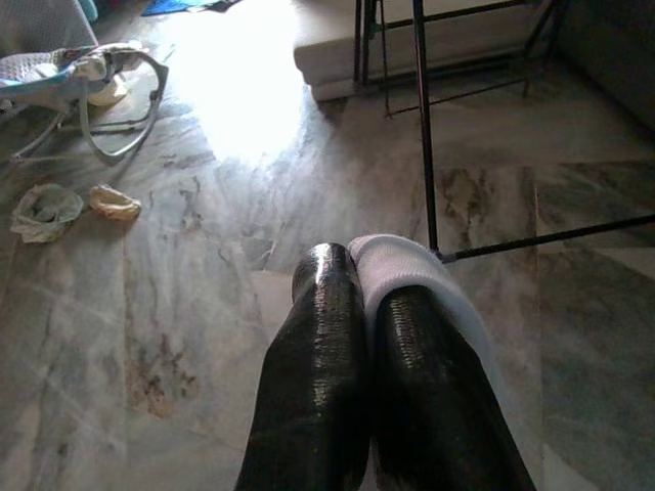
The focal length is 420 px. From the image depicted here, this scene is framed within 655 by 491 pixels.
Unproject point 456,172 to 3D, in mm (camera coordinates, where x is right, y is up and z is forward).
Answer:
(324, 187, 1077)

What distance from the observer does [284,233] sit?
3.296 ft

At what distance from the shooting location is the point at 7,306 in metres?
0.95

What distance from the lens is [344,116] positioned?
4.294 ft

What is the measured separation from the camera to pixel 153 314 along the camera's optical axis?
893 millimetres

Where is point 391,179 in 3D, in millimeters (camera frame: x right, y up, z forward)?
(155, 170, 1087)

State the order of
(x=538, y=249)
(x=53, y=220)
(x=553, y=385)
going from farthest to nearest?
(x=53, y=220), (x=538, y=249), (x=553, y=385)

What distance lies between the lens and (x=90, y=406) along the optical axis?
78.1cm

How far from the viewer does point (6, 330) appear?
35.85 inches

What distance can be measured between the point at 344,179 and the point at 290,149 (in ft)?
0.73

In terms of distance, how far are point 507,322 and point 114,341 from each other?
2.604ft

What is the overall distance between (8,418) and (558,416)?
3.250 ft

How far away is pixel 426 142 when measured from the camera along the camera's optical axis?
2.449 ft

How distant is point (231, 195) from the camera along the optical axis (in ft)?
3.67

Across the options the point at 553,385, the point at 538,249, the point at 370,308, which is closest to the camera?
the point at 370,308

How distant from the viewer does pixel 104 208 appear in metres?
1.11

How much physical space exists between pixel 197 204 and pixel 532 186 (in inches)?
33.75

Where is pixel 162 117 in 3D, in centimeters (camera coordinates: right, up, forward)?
(-58.9, 44.3, 143.6)

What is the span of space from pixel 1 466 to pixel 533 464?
0.90 m

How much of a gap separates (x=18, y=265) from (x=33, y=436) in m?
0.47

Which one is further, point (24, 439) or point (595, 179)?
point (595, 179)

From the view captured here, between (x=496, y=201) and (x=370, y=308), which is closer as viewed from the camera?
(x=370, y=308)

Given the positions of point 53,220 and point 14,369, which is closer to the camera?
point 14,369
